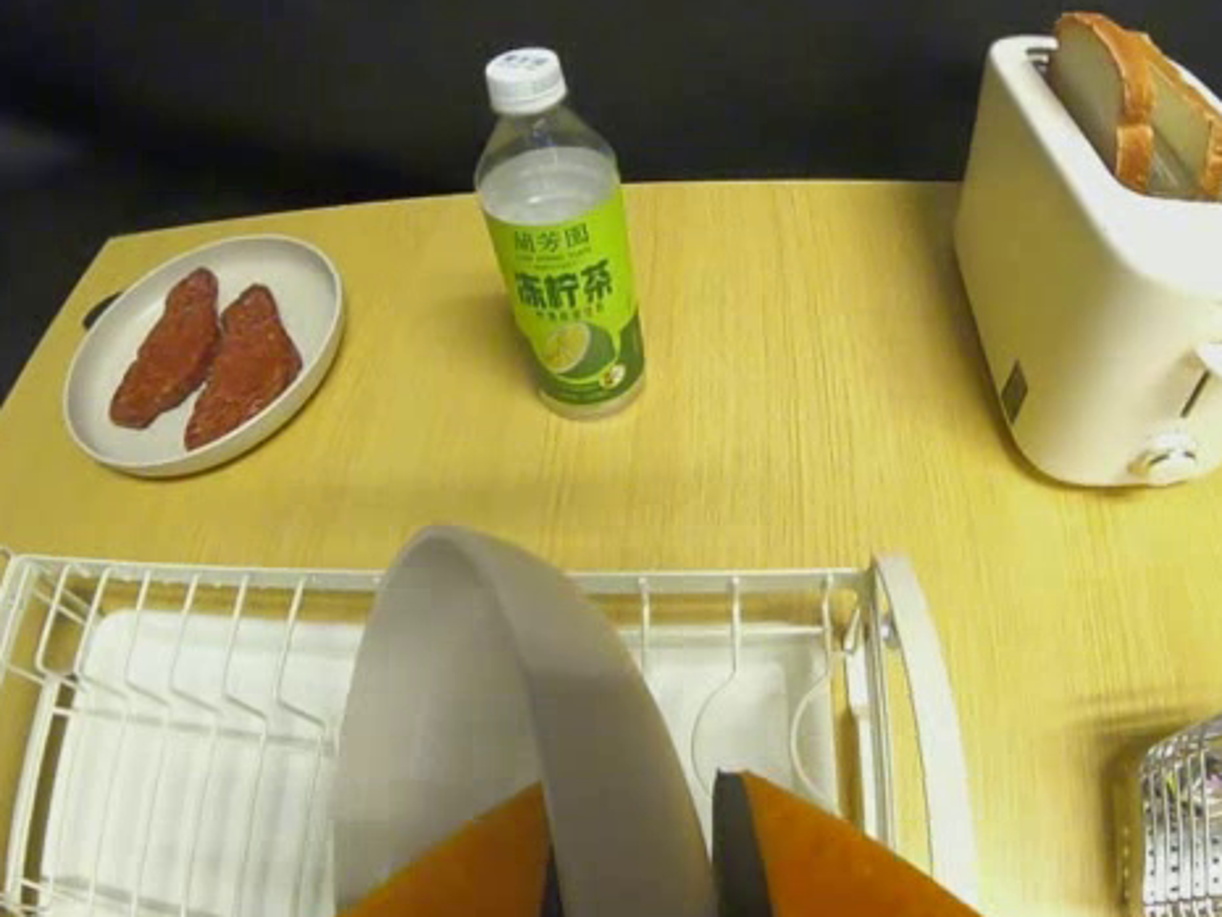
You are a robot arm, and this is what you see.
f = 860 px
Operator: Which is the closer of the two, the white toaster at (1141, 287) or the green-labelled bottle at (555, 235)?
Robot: The white toaster.
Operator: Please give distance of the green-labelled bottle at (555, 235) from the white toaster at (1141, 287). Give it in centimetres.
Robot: 23.7 cm.
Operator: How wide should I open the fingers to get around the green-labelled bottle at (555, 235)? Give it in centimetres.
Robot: 5.9 cm.
